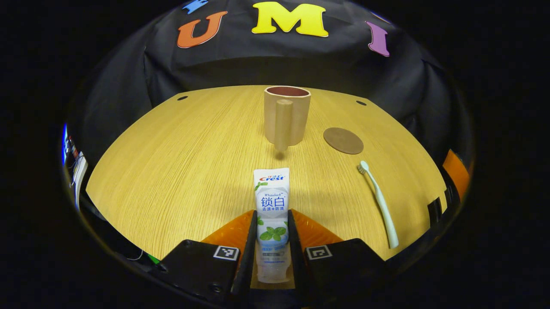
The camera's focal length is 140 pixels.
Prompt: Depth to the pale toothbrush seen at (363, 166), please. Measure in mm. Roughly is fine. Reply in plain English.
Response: The distance between the lens and the pale toothbrush seen at (363, 166) is 195 millimetres.

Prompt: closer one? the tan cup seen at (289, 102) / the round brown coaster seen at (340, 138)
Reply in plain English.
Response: Of the tan cup seen at (289, 102) and the round brown coaster seen at (340, 138), the one in front from the camera's view is the tan cup.

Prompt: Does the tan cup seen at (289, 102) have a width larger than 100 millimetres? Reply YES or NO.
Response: NO.

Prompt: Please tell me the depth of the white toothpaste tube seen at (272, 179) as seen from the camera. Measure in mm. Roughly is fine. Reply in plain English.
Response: The camera is separated from the white toothpaste tube seen at (272, 179) by 132 millimetres.

